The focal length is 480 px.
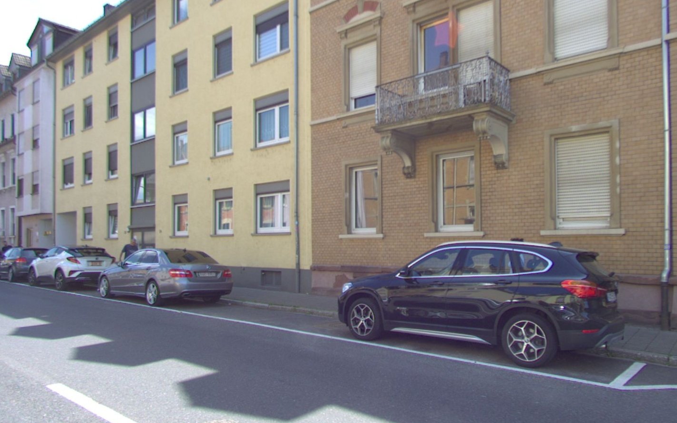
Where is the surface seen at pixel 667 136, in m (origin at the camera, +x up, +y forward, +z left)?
(1.27, 8.13, -5.74)

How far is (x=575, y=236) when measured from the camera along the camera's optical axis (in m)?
9.02

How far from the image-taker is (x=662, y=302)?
8.00 metres

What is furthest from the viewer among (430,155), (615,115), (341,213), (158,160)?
(158,160)

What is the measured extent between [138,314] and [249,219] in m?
5.55

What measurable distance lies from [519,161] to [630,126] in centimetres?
208

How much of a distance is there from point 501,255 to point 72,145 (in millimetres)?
25645

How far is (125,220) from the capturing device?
21982 millimetres

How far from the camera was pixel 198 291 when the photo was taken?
11707 millimetres

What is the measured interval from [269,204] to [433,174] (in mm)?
6654

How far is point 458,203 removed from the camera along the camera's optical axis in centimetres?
1359

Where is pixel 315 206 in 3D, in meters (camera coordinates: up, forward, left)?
(0.15, 13.85, 0.66)

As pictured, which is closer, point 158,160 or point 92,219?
point 158,160

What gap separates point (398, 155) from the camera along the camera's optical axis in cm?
1195

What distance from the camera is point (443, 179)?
37.1 ft

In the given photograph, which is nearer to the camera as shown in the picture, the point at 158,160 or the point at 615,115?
the point at 615,115

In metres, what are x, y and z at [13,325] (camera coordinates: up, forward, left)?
(-2.09, 9.20, 6.15)

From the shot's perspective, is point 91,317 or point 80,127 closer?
point 91,317

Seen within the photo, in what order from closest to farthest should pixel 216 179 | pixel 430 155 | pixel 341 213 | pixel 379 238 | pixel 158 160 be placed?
pixel 430 155
pixel 379 238
pixel 341 213
pixel 216 179
pixel 158 160

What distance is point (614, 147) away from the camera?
340 inches

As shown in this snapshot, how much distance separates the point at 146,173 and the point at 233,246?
22.8 ft

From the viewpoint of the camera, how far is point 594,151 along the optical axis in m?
9.03

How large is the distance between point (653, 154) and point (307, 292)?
922 cm
